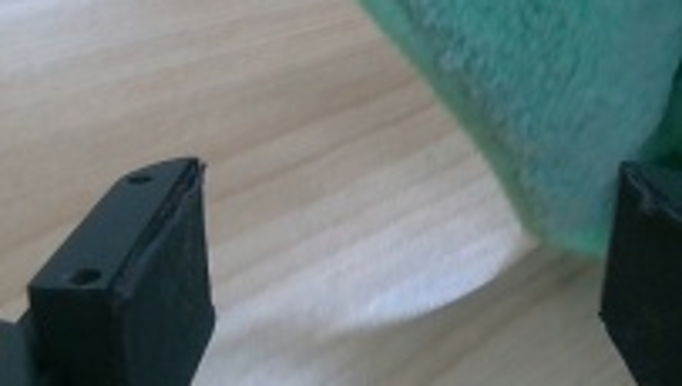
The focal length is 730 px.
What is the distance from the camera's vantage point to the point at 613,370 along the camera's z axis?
0.166m

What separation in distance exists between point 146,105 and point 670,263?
14.3 cm

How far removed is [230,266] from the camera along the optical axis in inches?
6.51

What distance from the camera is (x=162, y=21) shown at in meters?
0.213

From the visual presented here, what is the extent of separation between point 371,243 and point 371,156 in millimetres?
29

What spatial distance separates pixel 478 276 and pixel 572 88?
0.180ft

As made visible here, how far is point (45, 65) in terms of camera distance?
0.194 meters

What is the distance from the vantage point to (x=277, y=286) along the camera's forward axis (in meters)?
0.164

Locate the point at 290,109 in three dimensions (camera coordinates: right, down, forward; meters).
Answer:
(-0.014, -0.023, 0.201)

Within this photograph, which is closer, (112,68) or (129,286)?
(129,286)

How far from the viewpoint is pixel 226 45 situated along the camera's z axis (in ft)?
0.696

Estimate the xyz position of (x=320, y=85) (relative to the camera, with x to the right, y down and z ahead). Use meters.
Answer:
(-0.006, -0.030, 0.209)

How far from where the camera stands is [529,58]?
13.6cm

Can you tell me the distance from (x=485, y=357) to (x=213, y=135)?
0.088 meters

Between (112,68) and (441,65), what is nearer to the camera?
(441,65)

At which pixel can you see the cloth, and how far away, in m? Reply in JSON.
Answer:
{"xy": [656, 38], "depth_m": 0.142}

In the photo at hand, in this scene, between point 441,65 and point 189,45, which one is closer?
point 441,65

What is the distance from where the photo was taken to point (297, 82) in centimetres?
20.8
